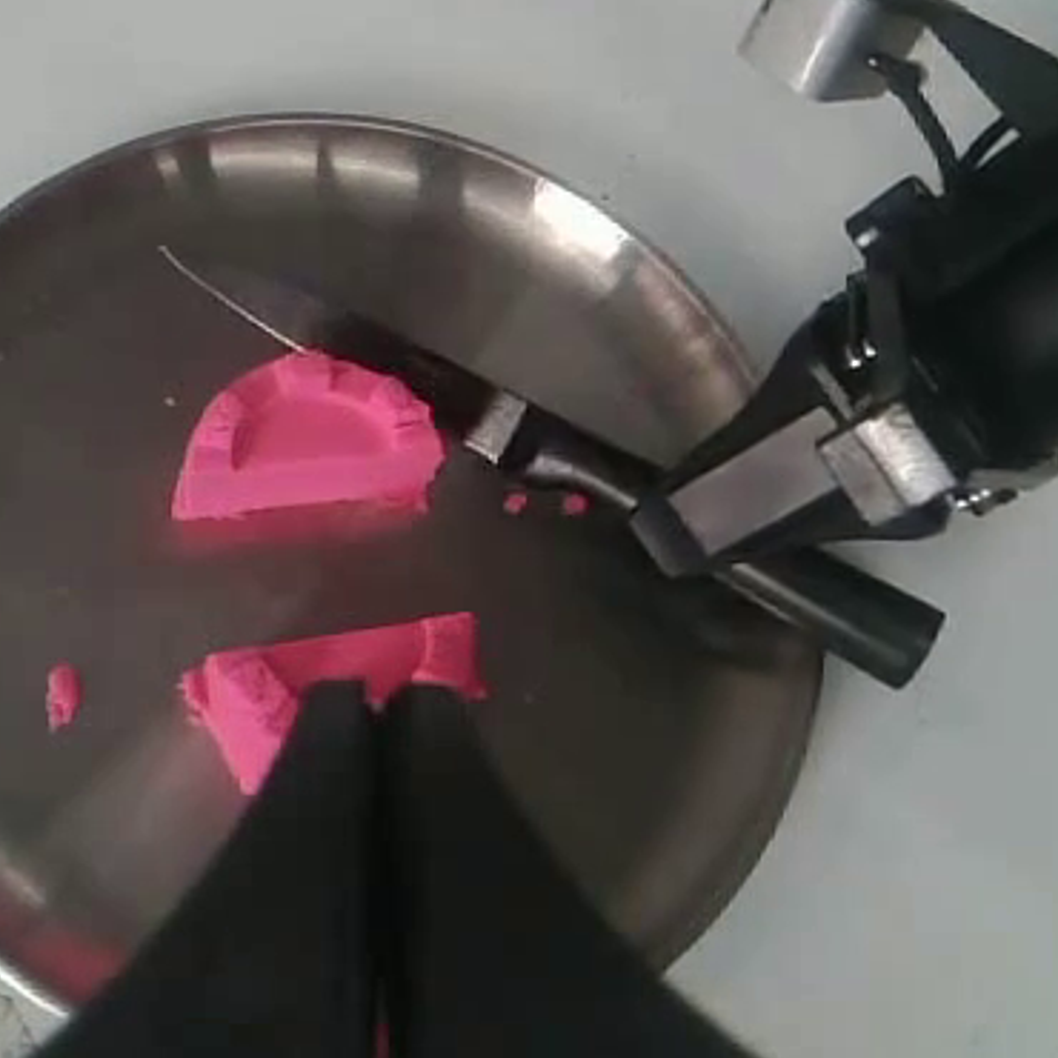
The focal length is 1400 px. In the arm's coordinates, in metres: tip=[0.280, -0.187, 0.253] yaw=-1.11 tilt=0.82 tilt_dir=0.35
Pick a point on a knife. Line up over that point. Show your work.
Knife: pixel (864, 619)
Going straight down, the gripper lands at: (252, 987)
Error right in the picture ≈ 0.144 m
Error up in the picture ≈ 0.083 m
Picture right, in the arm's axes = (cos(yaw), sin(yaw)) = (cos(-1.11), sin(-1.11)) = (0.445, -0.896)
Picture up, in the arm's axes = (-sin(yaw), cos(yaw)) = (0.896, 0.445)
Move = error right · picture right + error up · picture up = 0.144 · (0.445, -0.896) + 0.083 · (0.896, 0.445) = (0.138, -0.092) m
Target = tip + move = (0.280, -0.187) + (0.138, -0.092) = (0.418, -0.279) m
Length of the move = √(0.138² + (-0.092)²) = 0.166 m
Lined up to begin with (within 0.02 m)? 0.166 ≥ 0.02, so no
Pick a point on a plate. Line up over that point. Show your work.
Plate: pixel (27, 404)
Going straight down, the gripper lands at: (252, 987)
Error right in the picture ≈ -0.067 m
Error up in the picture ≈ 0.146 m
Picture right, in the arm's axes = (cos(yaw), sin(yaw)) = (cos(-1.11), sin(-1.11)) = (0.445, -0.896)
Picture up, in the arm's axes = (-sin(yaw), cos(yaw)) = (0.896, 0.445)
Move = error right · picture right + error up · picture up = -0.067 · (0.445, -0.896) + 0.146 · (0.896, 0.445) = (0.101, 0.125) m
Target = tip + move = (0.280, -0.187) + (0.101, 0.125) = (0.381, -0.062) m
Length of the move = √(0.101² + 0.125²) = 0.161 m
Lined up to begin with (within 0.02 m)? 0.161 ≥ 0.02, so no
